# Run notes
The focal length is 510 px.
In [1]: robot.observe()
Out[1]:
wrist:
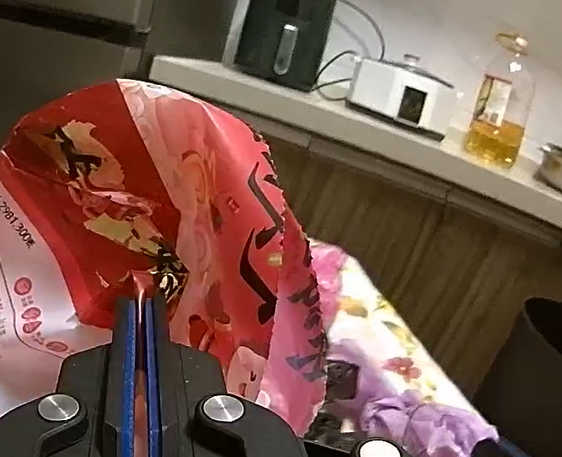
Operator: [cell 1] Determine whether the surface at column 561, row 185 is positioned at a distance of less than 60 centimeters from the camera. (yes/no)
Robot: No
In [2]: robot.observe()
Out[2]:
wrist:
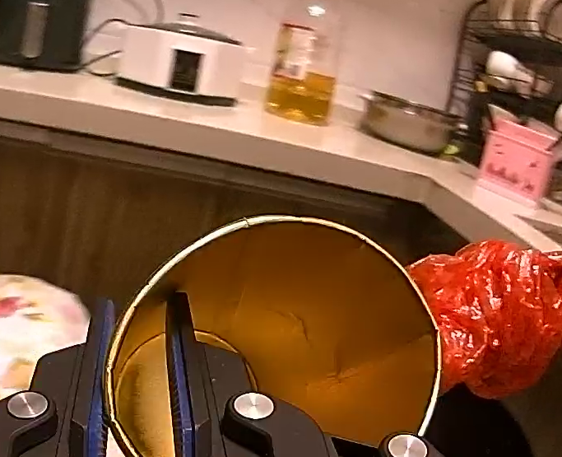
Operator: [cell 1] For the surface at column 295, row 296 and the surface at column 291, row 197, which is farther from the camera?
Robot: The surface at column 291, row 197.
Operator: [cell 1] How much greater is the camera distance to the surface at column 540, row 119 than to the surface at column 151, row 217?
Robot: It's 126.2 centimeters deeper.
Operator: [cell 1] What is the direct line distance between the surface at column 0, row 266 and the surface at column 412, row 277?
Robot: Just about 94.6 centimeters.
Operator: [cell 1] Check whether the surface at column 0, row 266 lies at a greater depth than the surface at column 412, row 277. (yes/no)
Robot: No
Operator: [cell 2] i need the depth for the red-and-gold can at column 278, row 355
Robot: Somewhere near 14.4 centimeters.
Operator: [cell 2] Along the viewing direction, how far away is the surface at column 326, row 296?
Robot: It's about 13.1 centimeters away.
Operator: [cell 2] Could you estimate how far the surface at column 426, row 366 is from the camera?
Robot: It's roughly 11.6 centimeters from the lens.
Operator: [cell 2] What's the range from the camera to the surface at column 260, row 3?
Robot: It's about 122.1 centimeters away.
